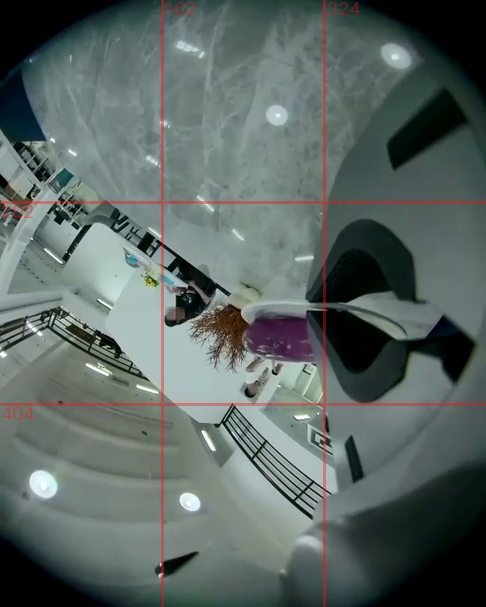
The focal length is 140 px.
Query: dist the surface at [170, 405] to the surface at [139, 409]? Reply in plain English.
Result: Approximately 1.75 m.
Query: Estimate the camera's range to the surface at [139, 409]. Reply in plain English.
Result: 4.86 m from the camera.
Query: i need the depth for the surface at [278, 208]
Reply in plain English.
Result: That's 0.17 m.
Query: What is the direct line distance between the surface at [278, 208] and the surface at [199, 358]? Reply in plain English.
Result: About 3.73 m apart.
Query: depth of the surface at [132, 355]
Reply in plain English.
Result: Estimated at 2.63 m.
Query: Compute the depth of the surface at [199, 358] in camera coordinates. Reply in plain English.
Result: It's roughly 3.42 m from the lens.
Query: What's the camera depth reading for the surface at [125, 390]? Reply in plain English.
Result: Its depth is about 5.26 m.
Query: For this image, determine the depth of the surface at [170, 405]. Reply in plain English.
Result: About 6.29 m.
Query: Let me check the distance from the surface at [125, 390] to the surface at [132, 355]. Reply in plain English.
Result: The distance is about 5.12 m.
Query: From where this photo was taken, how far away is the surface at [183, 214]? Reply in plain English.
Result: The depth is 0.28 m.
